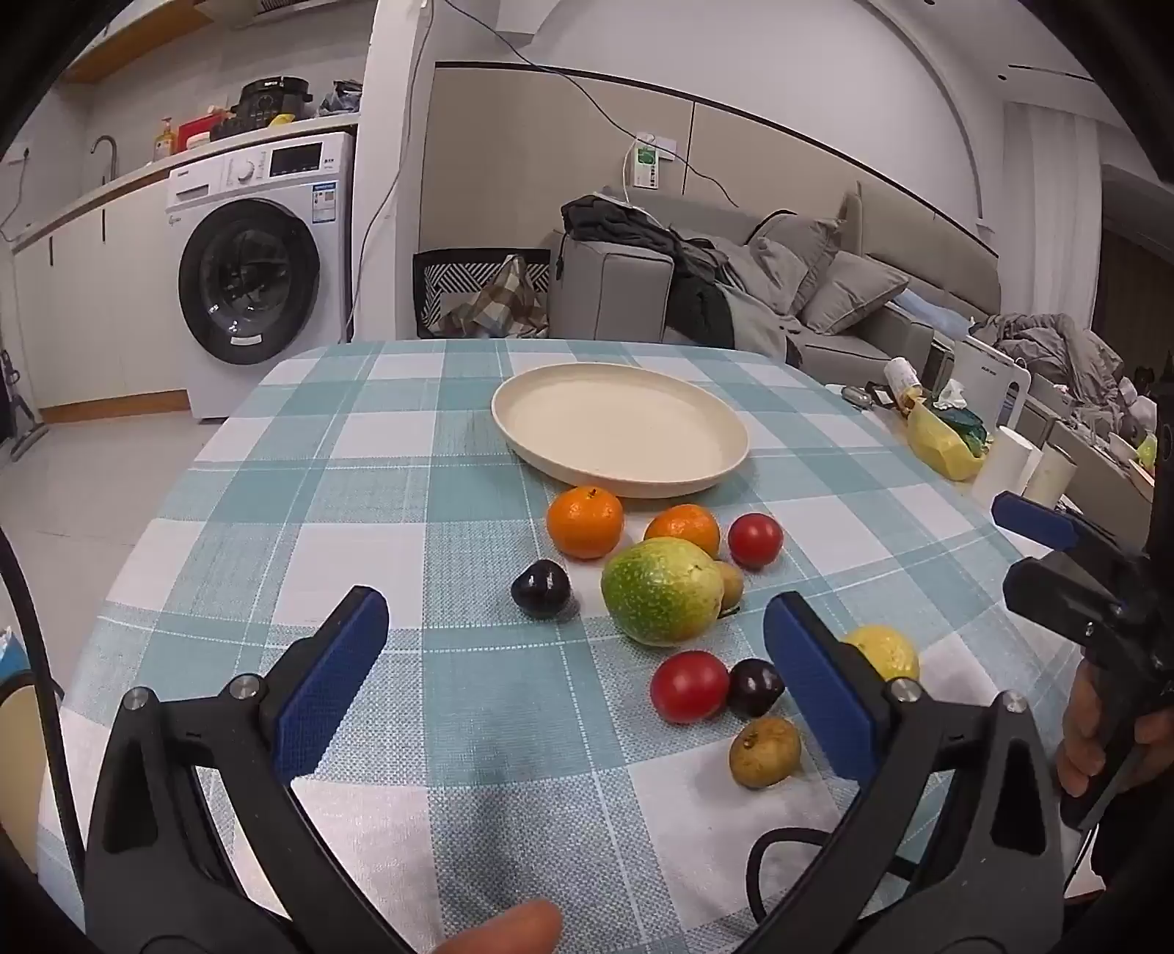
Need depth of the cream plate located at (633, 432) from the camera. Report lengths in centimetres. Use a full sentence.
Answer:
The distance from the camera to the cream plate located at (633, 432) is 35.7 cm.
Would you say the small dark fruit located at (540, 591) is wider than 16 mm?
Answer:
Yep
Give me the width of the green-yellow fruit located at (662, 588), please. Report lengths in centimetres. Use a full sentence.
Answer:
A grasp on the green-yellow fruit located at (662, 588) requires a jaw opening of about 4.8 cm.
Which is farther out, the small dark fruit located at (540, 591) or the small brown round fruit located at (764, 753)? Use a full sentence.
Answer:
Measured from the camera, the farther of the small dark fruit located at (540, 591) and the small brown round fruit located at (764, 753) is the small dark fruit.
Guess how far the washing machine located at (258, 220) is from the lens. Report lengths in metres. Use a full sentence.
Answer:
From where the picture was taken, the washing machine located at (258, 220) is about 0.773 m away.
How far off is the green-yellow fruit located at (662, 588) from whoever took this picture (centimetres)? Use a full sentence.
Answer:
The range from the camera to the green-yellow fruit located at (662, 588) is 17.2 cm.
